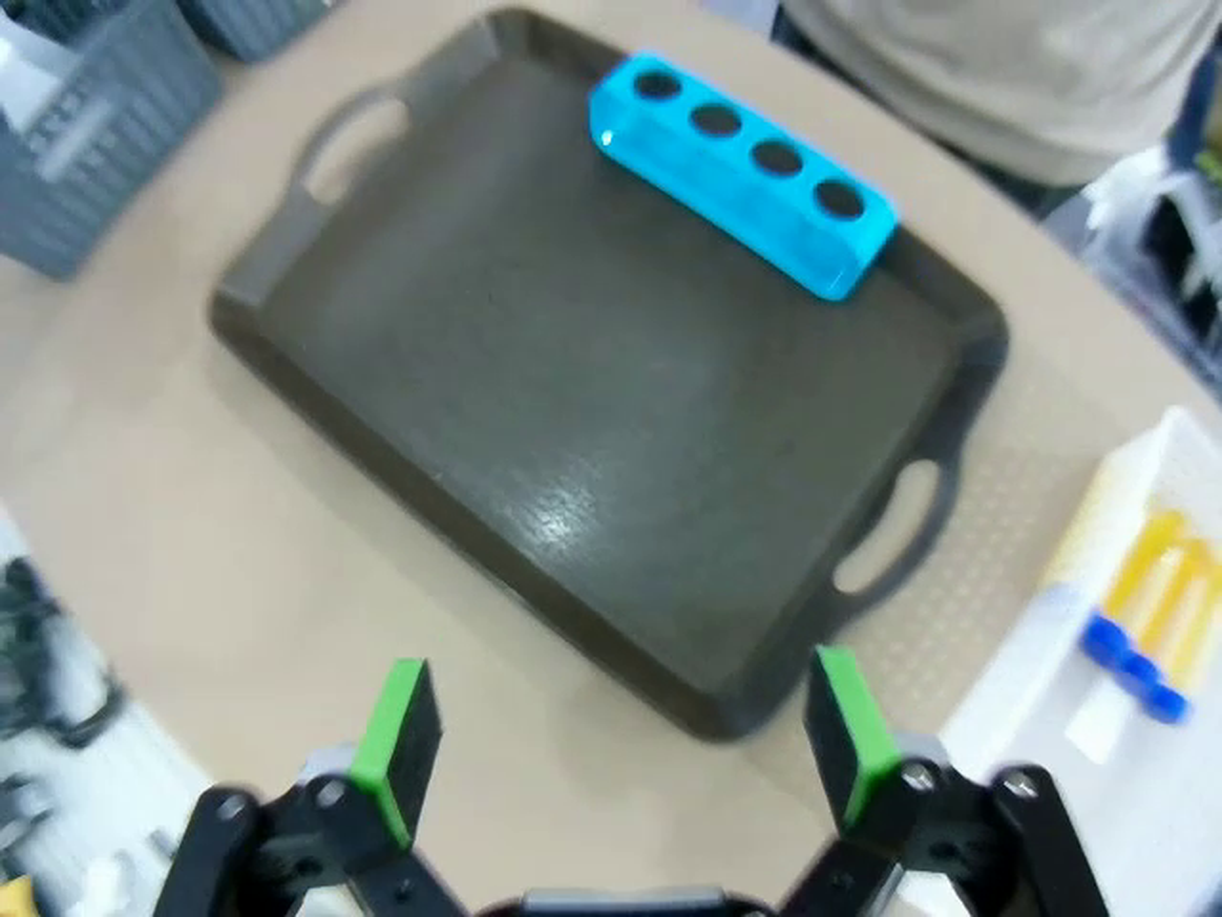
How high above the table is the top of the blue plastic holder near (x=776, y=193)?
6.4 cm
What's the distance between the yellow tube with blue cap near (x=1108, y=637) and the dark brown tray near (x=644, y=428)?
28.3 cm
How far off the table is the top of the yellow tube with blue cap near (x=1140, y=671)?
3.5 cm
